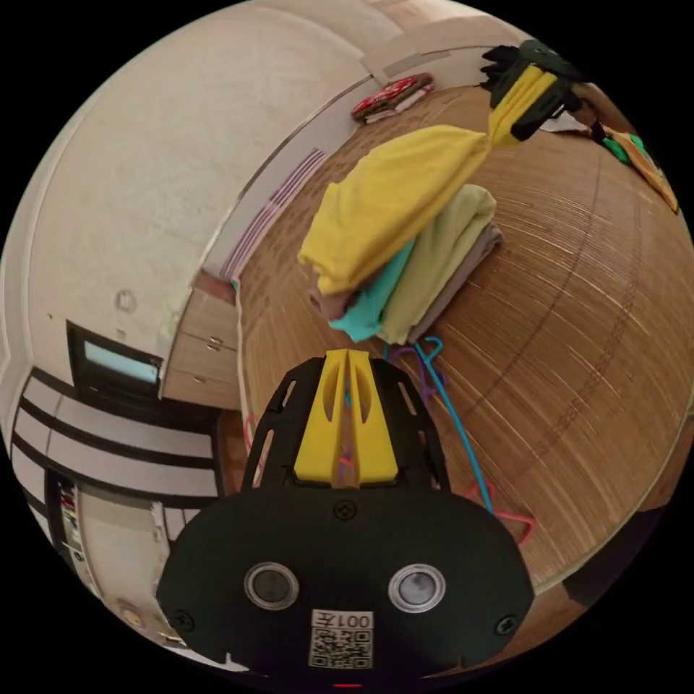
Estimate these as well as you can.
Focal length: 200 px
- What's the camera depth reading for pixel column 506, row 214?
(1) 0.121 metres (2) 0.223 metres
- (2) 0.223 metres
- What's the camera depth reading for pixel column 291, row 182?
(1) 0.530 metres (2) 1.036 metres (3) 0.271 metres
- (2) 1.036 metres
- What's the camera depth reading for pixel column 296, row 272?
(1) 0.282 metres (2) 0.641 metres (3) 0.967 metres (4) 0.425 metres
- (2) 0.641 metres
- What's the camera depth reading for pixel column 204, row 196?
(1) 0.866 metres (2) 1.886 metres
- (1) 0.866 metres
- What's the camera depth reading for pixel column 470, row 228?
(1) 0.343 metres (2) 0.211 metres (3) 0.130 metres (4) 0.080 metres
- (2) 0.211 metres
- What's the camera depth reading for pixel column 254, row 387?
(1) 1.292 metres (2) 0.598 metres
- (2) 0.598 metres
